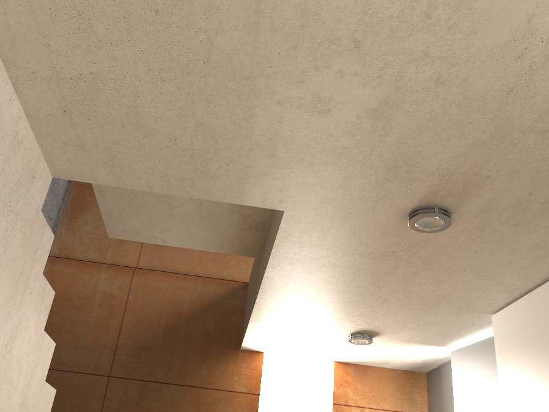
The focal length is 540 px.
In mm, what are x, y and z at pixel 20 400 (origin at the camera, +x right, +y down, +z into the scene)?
(-1079, 826, 2300)

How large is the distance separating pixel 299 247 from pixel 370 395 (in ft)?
7.80

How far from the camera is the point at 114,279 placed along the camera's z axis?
4681 millimetres

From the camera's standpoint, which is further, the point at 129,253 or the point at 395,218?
the point at 129,253

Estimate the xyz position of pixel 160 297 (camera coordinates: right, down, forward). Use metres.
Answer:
(-0.98, 0.78, 4.66)

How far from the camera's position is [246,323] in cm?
415

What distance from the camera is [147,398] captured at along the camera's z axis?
14.0 feet

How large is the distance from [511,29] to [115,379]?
12.8ft

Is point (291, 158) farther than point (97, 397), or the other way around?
point (97, 397)

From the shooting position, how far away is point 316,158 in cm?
199

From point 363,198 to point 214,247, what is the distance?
5.02 feet

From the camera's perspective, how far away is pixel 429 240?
98.0 inches

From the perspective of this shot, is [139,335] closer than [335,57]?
No

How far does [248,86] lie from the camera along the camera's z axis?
1.68 metres

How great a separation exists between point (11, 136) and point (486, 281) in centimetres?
232

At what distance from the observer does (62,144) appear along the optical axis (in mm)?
2062

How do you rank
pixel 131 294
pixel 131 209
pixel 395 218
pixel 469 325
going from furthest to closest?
pixel 131 294
pixel 469 325
pixel 131 209
pixel 395 218

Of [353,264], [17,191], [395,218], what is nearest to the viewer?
[17,191]

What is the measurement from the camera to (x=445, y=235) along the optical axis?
243 cm

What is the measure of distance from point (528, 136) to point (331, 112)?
0.65m

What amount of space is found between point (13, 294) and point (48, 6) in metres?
1.12

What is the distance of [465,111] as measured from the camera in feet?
5.55

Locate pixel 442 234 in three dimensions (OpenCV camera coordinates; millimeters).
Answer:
(746, 125, 2420)
